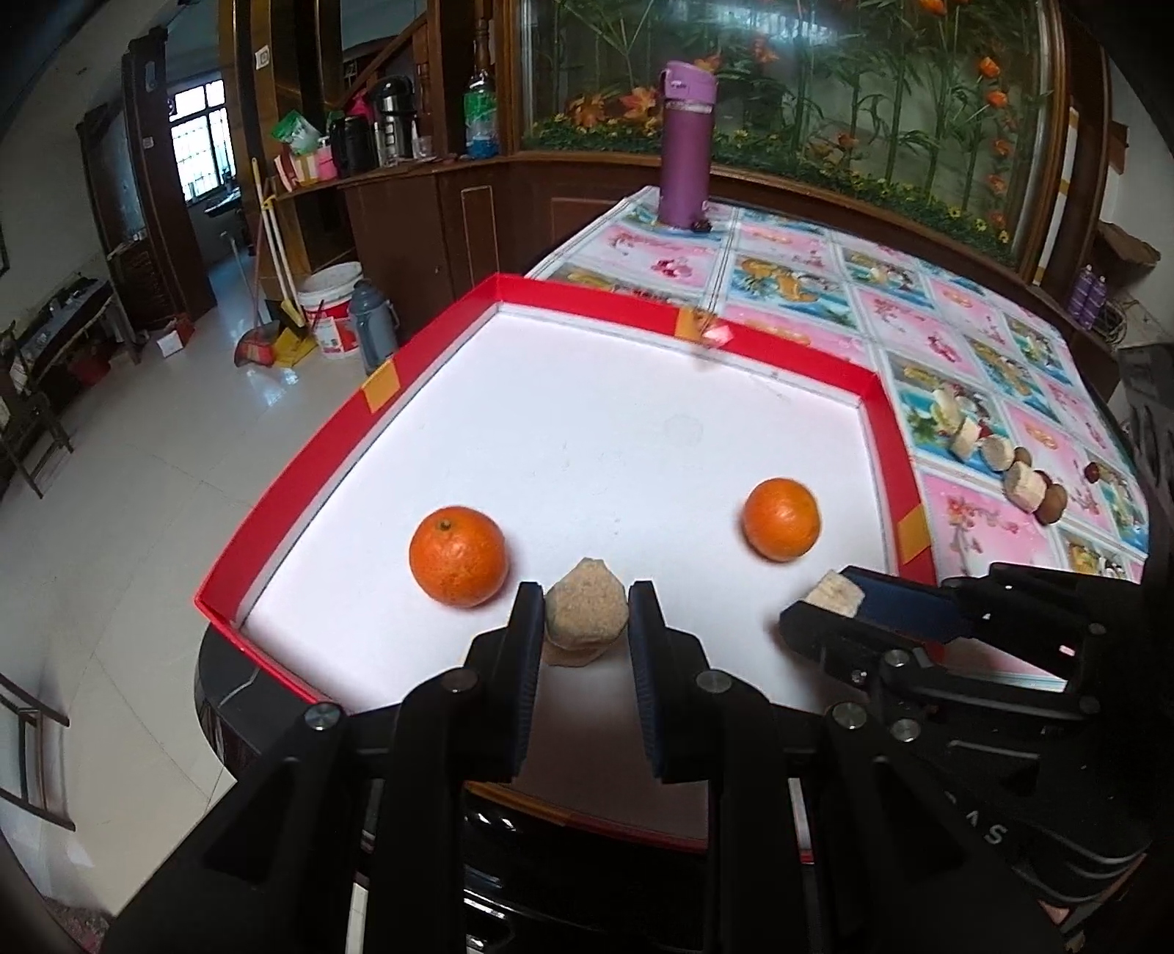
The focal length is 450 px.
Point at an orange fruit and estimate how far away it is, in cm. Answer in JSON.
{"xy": [458, 558], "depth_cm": 13.3}
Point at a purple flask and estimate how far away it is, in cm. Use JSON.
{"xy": [690, 166], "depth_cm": 42.9}
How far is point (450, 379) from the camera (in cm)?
23.8
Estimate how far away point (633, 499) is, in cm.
18.9
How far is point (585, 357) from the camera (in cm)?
25.8
